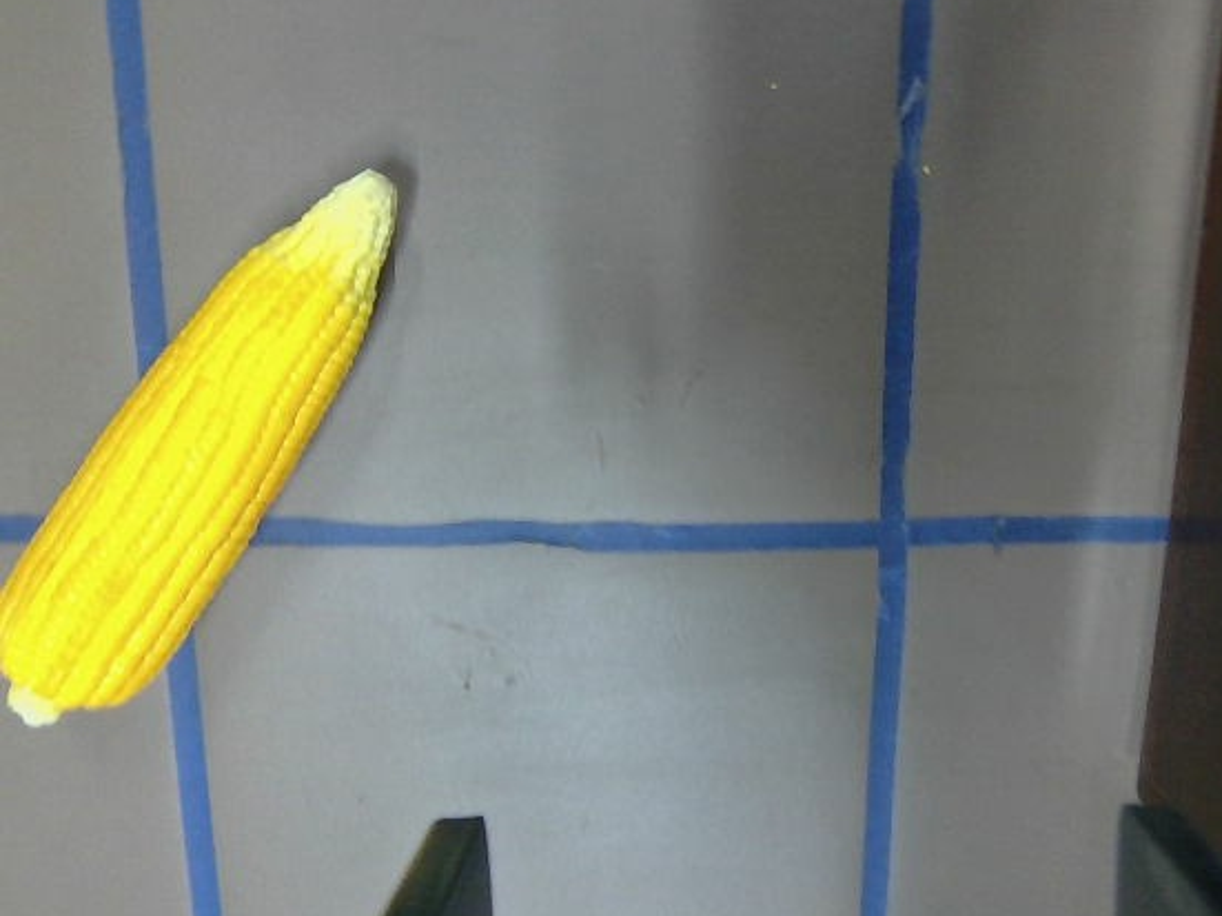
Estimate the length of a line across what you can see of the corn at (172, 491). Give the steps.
Actual span ≈ 19.2 cm
Edge pixels: (22, 717), (382, 176)
Span in the image = √((382 − 22)² + (717 − 176)²) = 650 px
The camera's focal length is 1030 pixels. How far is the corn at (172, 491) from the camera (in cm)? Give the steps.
Distance from the camera = focal length × actual span / span in the image = 1030 × 19.2 / 650 = 30.4 cm
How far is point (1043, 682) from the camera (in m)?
0.36
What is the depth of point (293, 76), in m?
0.30
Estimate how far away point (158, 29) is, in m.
0.30
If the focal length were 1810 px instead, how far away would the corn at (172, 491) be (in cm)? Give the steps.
Distance from the camera = focal length × actual span / span in the image = 1810 × 19.2 / 650 = 53.5 cm
